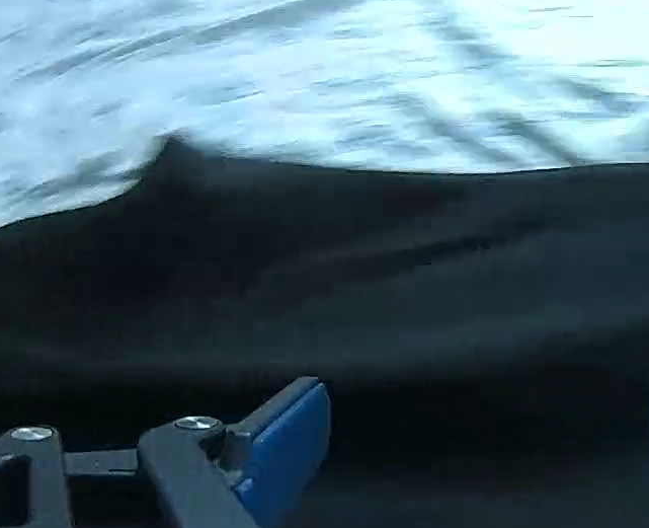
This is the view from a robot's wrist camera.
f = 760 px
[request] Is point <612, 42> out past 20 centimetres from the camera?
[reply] yep
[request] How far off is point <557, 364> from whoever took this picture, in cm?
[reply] roughly 22.4 centimetres
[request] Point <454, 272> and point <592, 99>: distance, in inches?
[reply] roughly 6.6 inches
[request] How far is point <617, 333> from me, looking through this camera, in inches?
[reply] roughly 9.2 inches
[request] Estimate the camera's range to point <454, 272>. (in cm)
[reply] roughly 25.7 centimetres
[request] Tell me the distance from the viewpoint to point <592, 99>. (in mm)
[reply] roughly 365 millimetres
